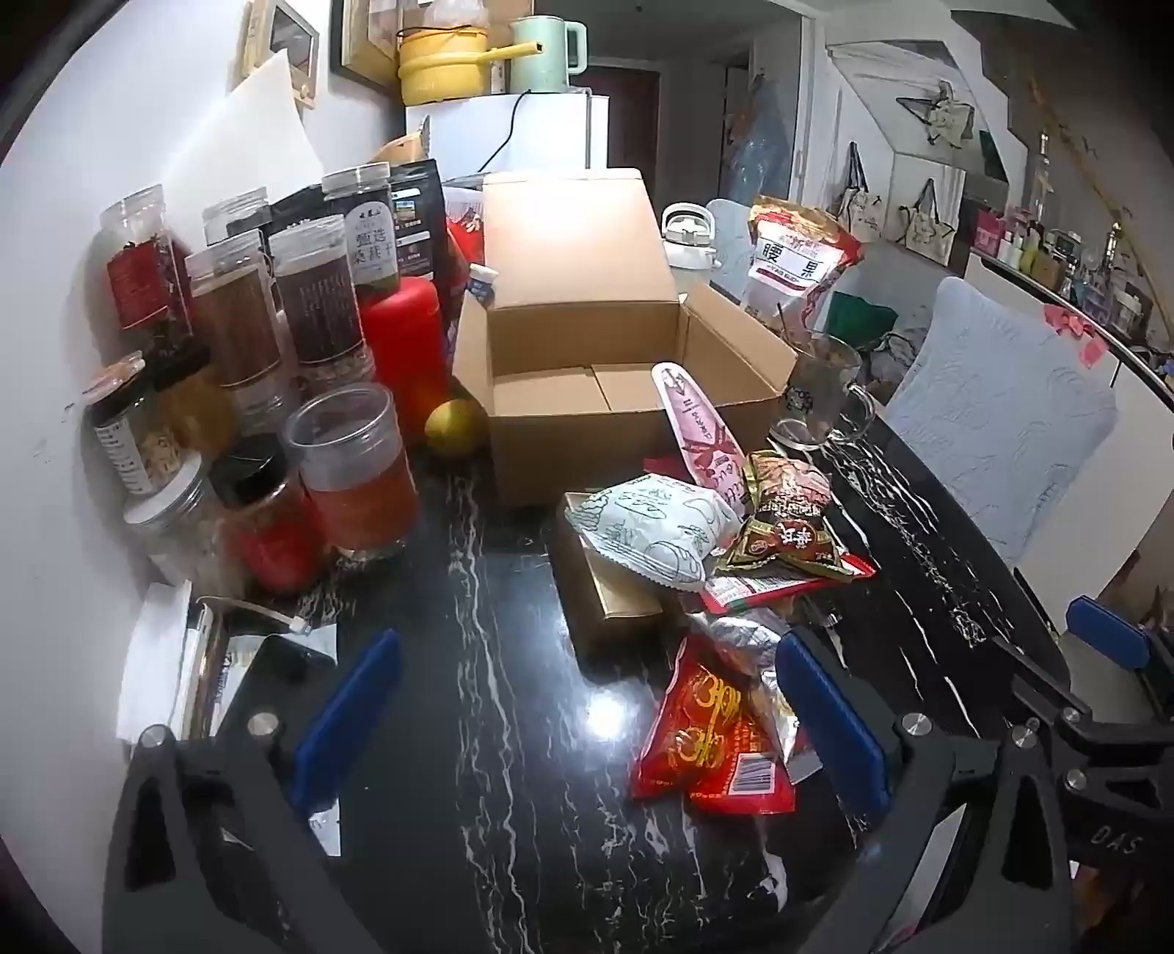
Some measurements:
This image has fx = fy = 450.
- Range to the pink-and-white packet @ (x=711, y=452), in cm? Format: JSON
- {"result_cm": 30.8}
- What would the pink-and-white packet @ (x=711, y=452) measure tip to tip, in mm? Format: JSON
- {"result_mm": 121}
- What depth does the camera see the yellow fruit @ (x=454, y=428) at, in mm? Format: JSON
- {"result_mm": 379}
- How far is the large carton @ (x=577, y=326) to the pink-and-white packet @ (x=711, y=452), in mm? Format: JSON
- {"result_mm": 279}
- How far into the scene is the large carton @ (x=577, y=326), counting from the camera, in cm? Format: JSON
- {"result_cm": 50.6}
